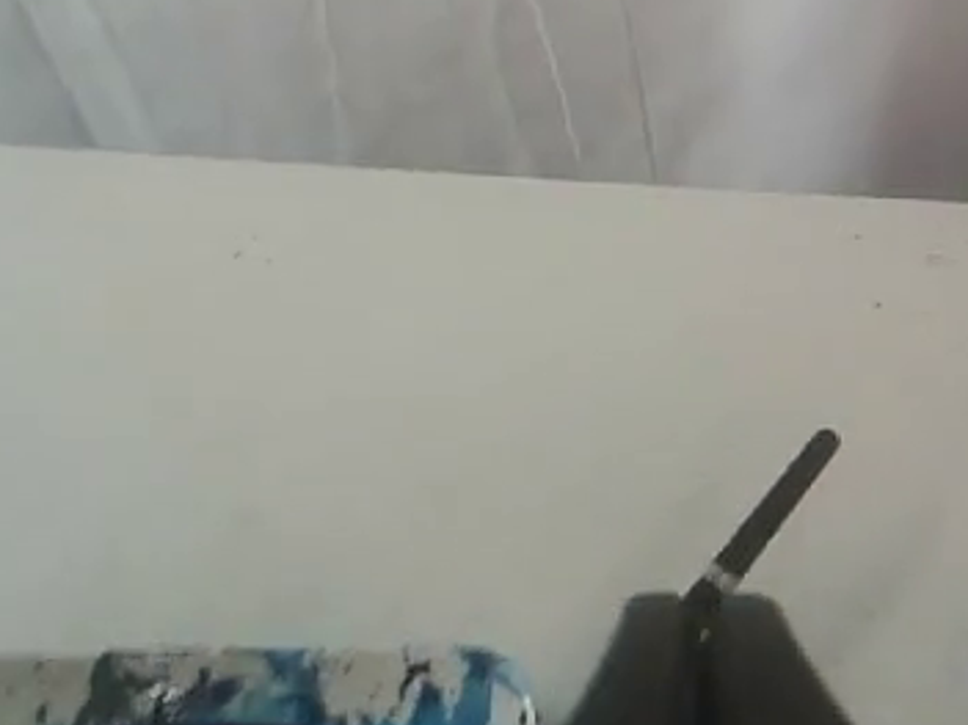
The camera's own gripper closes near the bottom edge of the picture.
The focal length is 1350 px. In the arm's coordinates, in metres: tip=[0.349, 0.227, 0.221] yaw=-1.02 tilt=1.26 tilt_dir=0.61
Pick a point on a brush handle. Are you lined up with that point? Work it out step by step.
Brush handle: pixel (787, 500)
Going straight down, the gripper lands: below the image
Offset right in the image: about 0.003 m
Offset up in the image: about 0.199 m
Image right, in the arm's axes = (cos(yaw), sin(yaw)) = (cos(-1.02), sin(-1.02)) = (0.523, -0.852)
Image up, in the arm's axes = (-sin(yaw), cos(yaw)) = (0.852, 0.523)
Move = offset right * image right + offset up * image up = 0.003 * (0.523, -0.852) + 0.199 * (0.852, 0.523) = (0.171, 0.102) m
New position = tip + move = (0.349, 0.227) + (0.171, 0.102) = (0.520, 0.329) m
Length of the move = sqrt(0.171^2 + 0.102^2) = 0.199 m
Lined up (within 0.02 m)? 0.199 >= 0.02, so no
